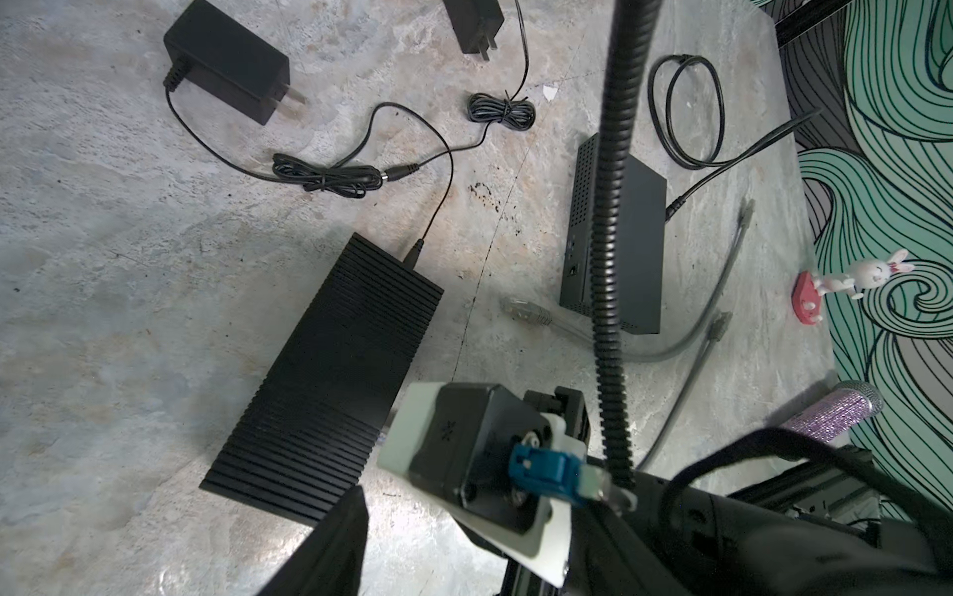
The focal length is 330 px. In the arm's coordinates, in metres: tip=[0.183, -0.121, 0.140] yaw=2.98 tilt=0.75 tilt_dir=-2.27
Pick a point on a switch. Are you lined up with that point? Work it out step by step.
Switch: pixel (331, 381)
Where the gripper would land if lowered vertically: (373, 425)
Offset right in the picture ≈ -0.029 m
Offset up in the picture ≈ 0.028 m
Picture right, in the arm's axes = (cos(yaw), sin(yaw)) = (cos(2.98), sin(2.98)) = (-0.987, 0.161)
Picture up, in the arm's axes = (-sin(yaw), cos(yaw)) = (-0.161, -0.987)
Move = offset right * picture right + offset up * picture up = -0.029 * (-0.987, 0.161) + 0.028 * (-0.161, -0.987) = (0.024, -0.032) m
New position = tip + move = (0.183, -0.121) + (0.024, -0.032) = (0.207, -0.153) m
Distance to move = sqrt(0.024^2 + (-0.032)^2) = 0.040 m
Lined up (within 0.02 m)? 0.040 >= 0.02, so no
